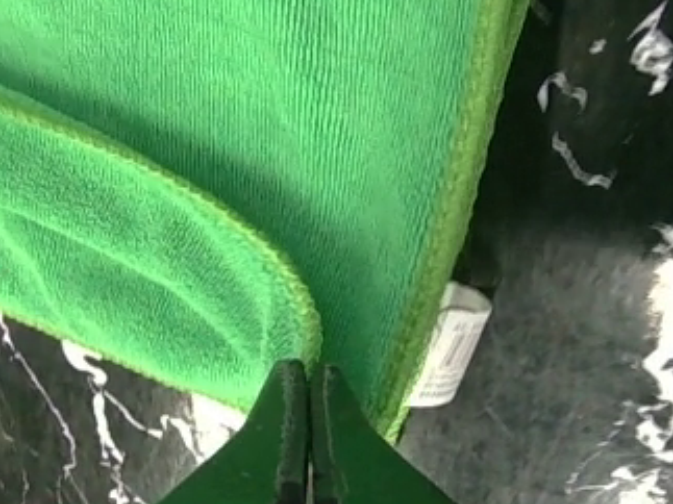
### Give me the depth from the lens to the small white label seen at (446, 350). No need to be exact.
176 millimetres

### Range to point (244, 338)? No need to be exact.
194 millimetres

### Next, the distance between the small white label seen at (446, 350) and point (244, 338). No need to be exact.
49 millimetres

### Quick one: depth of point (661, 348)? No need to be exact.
163 millimetres

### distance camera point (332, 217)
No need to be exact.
172 millimetres

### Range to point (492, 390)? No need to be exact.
185 millimetres

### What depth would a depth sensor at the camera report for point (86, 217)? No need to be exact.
201 millimetres

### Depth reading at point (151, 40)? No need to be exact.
175 millimetres

